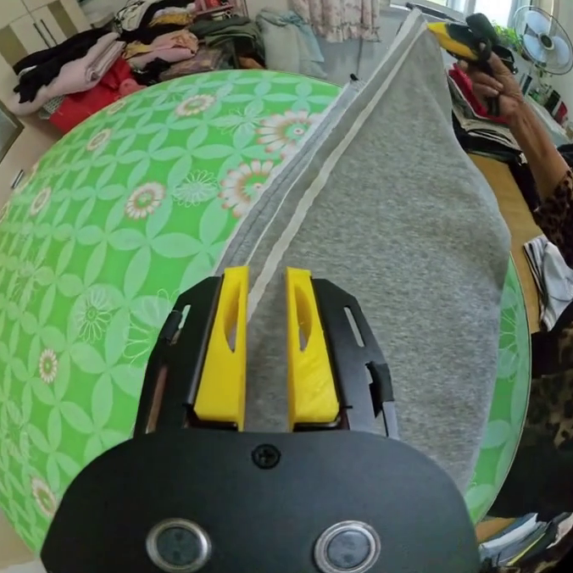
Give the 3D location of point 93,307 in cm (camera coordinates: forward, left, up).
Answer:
(26.1, 26.6, -3.3)

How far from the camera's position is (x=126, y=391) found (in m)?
0.229

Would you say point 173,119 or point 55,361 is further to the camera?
point 173,119

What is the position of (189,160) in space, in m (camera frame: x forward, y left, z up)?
(0.340, 0.157, 0.210)

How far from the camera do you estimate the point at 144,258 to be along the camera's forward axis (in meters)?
0.284

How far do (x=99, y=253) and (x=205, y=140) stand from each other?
0.264m

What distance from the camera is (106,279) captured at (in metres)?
0.274

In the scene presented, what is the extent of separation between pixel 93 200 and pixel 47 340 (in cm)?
26.2

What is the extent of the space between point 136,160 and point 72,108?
34.72 inches

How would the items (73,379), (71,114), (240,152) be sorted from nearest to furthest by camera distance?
(73,379) → (240,152) → (71,114)

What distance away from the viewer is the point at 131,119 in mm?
408

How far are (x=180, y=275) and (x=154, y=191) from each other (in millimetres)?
165

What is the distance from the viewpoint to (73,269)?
281mm

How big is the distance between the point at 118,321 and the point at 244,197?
239 mm

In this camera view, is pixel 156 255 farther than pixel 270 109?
No

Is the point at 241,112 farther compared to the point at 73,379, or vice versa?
the point at 241,112

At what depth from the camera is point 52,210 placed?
1.080 feet

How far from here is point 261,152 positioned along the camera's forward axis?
1.106ft

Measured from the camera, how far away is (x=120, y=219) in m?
0.307

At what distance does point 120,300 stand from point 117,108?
0.615m

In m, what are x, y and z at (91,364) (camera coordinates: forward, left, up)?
(0.235, 0.250, -0.108)

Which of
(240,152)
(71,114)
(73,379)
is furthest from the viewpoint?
(71,114)

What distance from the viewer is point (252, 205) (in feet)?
0.985
